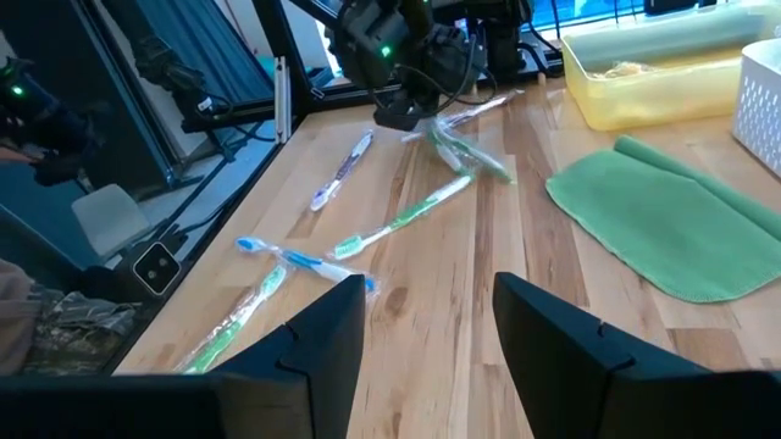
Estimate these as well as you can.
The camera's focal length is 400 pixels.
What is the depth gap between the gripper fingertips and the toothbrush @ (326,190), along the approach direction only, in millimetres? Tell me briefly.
Roughly 377 millimeters.
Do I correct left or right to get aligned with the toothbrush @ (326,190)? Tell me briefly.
Left!
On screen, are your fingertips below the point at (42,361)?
No.
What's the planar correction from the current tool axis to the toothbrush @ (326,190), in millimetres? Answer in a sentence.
It's 101 millimeters left and 85 millimeters down.
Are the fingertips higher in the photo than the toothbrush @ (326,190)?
No.
